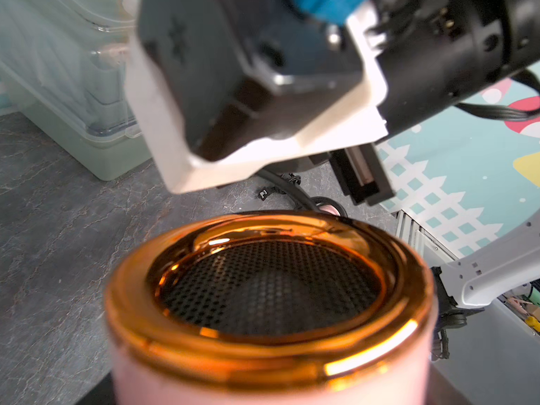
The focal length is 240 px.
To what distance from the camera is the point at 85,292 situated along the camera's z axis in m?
0.302

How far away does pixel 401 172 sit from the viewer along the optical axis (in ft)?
2.154

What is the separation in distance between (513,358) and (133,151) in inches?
36.41

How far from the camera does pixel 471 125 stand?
0.523 meters

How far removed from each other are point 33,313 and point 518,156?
0.875 meters

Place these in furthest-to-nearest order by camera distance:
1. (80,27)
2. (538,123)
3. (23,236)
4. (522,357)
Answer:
1. (522,357)
2. (538,123)
3. (23,236)
4. (80,27)

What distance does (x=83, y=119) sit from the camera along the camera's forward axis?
11.53 inches

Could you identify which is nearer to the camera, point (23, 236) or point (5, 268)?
point (5, 268)

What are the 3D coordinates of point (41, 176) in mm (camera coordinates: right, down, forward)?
(-337, -36, 350)

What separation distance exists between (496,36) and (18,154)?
0.533m

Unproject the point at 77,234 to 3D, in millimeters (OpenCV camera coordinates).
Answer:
(-267, 41, 331)

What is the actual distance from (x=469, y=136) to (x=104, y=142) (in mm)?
719

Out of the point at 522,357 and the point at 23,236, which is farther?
the point at 522,357

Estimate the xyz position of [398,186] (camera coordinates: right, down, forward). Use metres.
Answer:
(0.379, -0.045, 0.685)

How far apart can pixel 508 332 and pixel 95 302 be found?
0.915 metres

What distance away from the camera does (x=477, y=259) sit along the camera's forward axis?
1.154 ft

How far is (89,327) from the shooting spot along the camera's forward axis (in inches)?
11.26

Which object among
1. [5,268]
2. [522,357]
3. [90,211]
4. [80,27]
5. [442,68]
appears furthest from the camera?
[522,357]

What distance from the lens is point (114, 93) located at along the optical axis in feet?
0.934

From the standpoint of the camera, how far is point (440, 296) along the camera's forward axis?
399 millimetres

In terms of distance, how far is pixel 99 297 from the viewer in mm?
305

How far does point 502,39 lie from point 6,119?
0.585 m

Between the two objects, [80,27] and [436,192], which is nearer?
[80,27]
